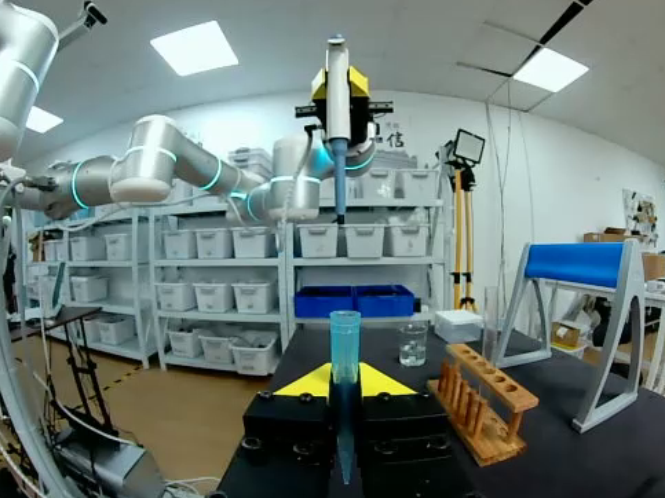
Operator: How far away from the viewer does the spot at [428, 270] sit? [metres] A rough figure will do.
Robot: 2.51 m
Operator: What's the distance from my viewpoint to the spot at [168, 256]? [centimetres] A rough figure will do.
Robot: 217 cm
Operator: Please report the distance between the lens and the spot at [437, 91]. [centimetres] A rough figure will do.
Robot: 252 cm
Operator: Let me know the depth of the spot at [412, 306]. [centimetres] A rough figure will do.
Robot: 197 cm
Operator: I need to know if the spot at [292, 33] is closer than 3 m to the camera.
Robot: yes
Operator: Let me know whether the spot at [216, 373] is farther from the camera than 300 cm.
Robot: no
